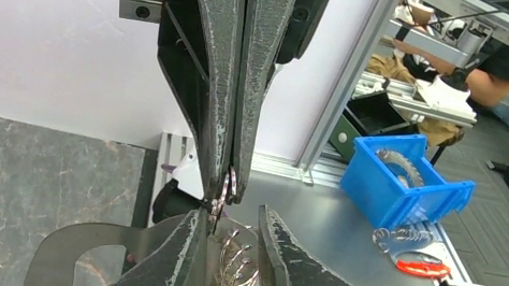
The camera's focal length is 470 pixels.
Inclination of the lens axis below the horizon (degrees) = 34 degrees
